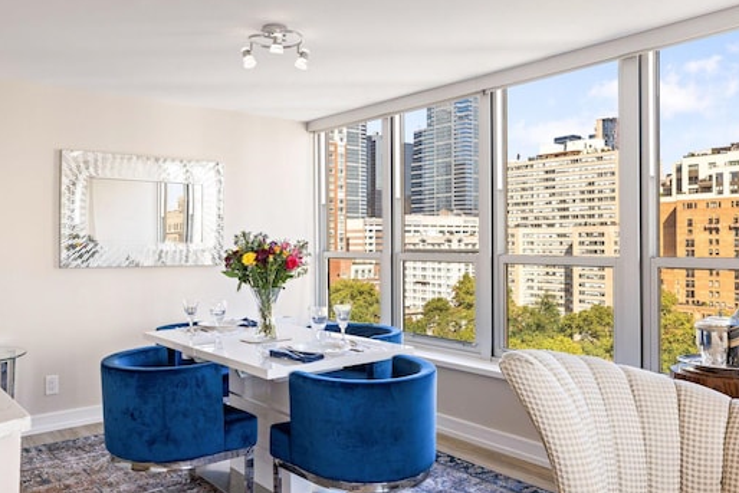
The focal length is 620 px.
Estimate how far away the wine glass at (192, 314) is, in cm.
338.1
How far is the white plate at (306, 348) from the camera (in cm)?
305.9
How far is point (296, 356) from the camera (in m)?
2.85
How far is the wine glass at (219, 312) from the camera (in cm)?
347.1
